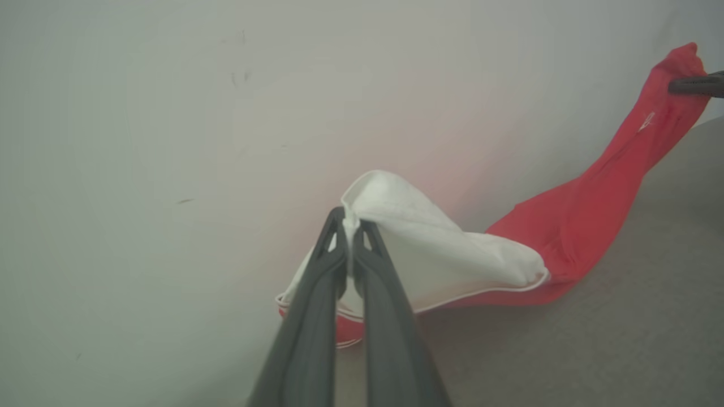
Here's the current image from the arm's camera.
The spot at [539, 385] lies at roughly 0.188 m from the camera.
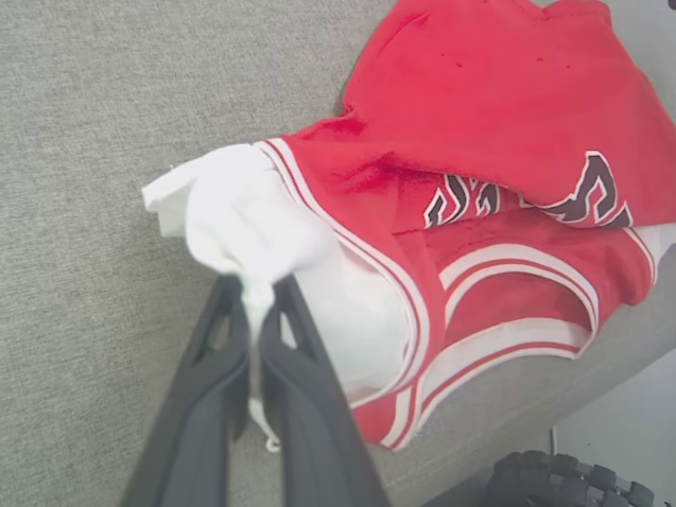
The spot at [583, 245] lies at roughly 0.322 m from the camera.
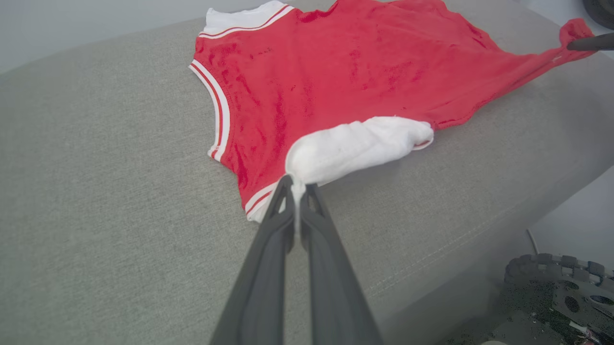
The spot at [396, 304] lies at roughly 0.207 m from the camera.
